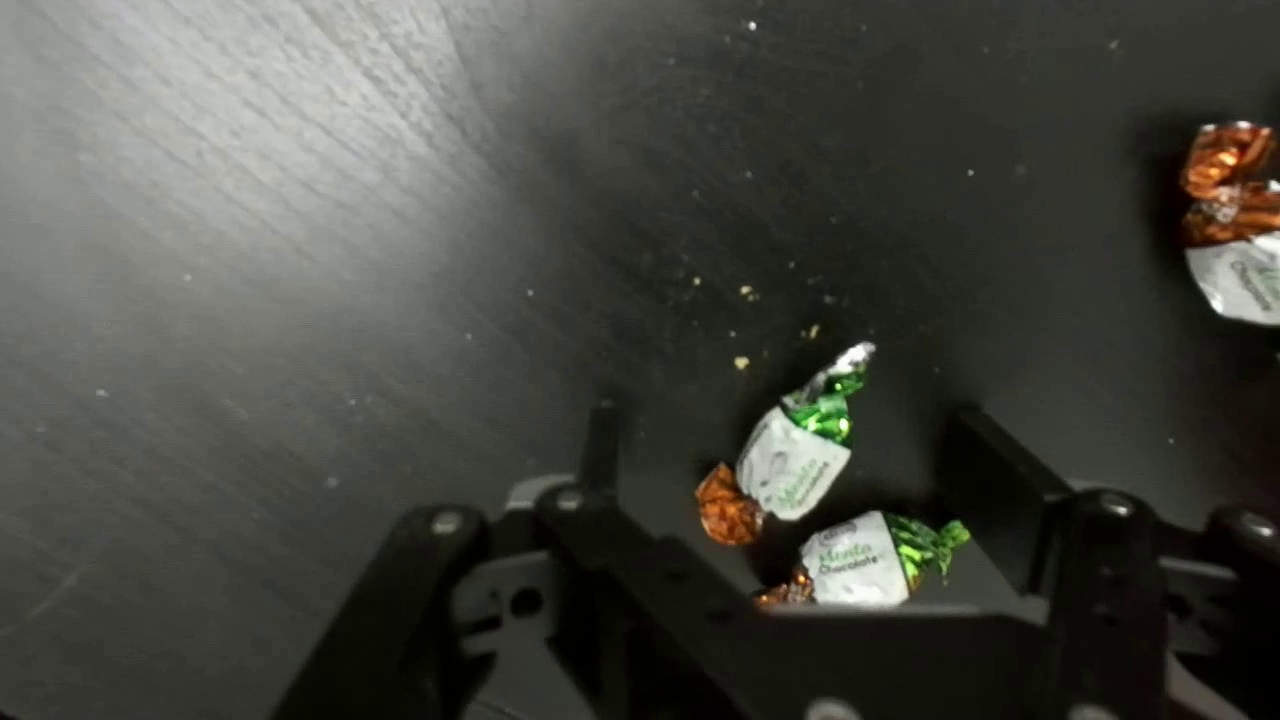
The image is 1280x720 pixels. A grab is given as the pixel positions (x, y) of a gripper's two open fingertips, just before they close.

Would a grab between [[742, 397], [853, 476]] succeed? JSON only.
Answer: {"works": true}

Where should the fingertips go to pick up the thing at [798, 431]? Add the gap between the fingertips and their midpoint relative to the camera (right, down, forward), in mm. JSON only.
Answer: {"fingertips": [[722, 388], [880, 471]], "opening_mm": 42, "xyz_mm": [35, 15, 163]}

